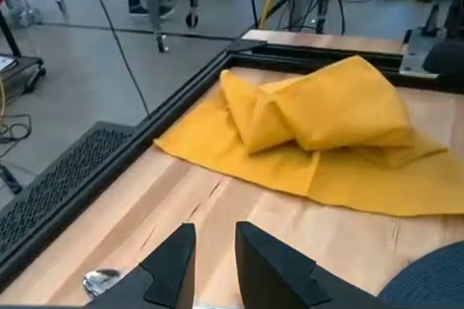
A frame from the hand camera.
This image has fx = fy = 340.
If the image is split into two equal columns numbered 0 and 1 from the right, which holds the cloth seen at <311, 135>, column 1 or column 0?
column 0
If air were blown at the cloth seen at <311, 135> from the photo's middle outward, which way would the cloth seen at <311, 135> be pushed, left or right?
right
